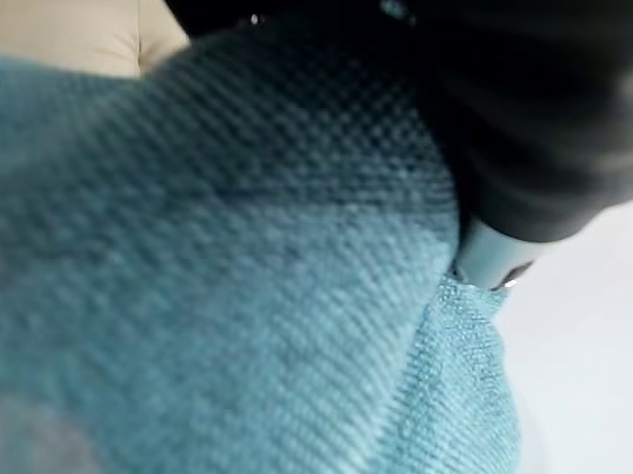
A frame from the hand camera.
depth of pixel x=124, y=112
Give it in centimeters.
About 6 cm.
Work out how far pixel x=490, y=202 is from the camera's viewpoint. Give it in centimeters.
About 7 cm.
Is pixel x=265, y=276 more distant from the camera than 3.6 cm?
Yes.
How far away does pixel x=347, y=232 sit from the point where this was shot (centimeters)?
About 6 cm.
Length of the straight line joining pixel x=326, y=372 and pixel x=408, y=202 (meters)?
About 0.03 m.
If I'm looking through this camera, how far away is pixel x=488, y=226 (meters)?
About 0.07 m.
